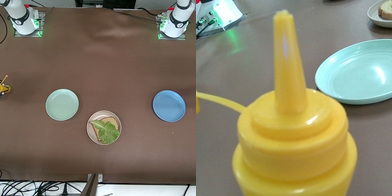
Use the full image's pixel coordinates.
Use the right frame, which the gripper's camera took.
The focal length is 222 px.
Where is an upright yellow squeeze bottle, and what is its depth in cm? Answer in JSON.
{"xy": [292, 174], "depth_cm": 7.0}
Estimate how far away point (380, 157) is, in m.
0.289
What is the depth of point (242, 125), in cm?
7.6
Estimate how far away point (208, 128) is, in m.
0.454
